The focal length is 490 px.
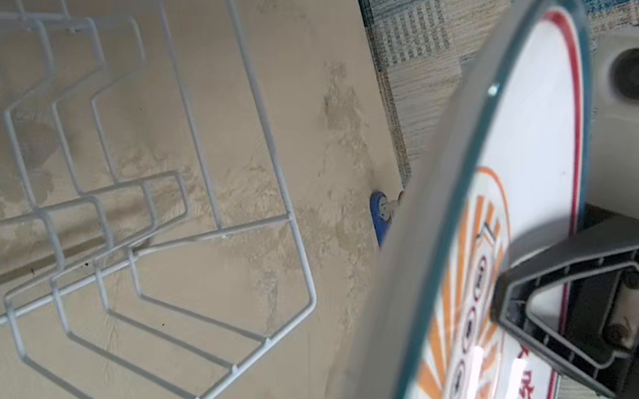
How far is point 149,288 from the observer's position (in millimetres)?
354

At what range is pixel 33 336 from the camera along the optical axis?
291 millimetres

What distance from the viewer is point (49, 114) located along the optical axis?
0.312 metres

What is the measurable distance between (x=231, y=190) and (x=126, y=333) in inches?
5.47

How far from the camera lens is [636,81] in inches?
7.40

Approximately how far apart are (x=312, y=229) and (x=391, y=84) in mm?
316

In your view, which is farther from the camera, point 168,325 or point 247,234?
point 247,234

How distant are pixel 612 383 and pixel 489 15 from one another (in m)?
0.541

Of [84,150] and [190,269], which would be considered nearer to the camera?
[84,150]

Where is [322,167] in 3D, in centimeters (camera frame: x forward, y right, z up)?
(54.2, 0.3, 3.5)

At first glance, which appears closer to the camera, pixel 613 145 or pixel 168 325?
pixel 613 145

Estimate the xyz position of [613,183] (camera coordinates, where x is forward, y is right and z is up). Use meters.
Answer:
(0.208, 0.128, 0.007)

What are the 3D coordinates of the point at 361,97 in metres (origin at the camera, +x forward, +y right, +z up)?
(0.629, 0.054, 0.126)

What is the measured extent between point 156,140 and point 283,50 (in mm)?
193

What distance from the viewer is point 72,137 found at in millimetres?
323

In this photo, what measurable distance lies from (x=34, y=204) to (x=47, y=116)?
60 millimetres

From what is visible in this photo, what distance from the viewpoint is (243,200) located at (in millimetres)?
437

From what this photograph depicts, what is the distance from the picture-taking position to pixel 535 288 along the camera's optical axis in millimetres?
169

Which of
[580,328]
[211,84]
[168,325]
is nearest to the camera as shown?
[580,328]

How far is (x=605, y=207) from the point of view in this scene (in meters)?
0.214

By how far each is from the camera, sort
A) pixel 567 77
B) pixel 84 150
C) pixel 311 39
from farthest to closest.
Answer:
pixel 311 39 → pixel 84 150 → pixel 567 77

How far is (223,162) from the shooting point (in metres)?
0.425

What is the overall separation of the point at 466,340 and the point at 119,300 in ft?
0.856
